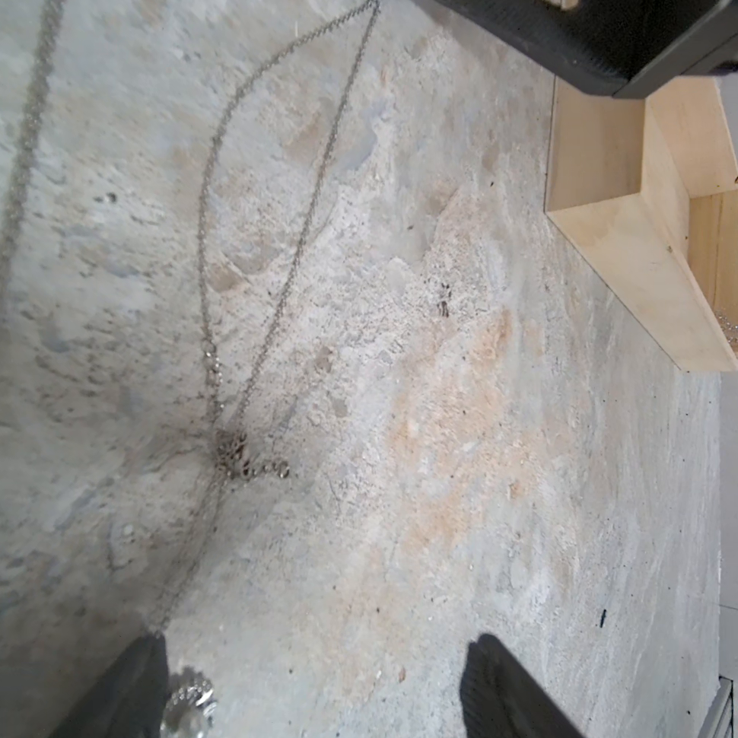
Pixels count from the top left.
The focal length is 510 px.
Measured against the claw, the round faceted pendant at (186, 710) lies left.
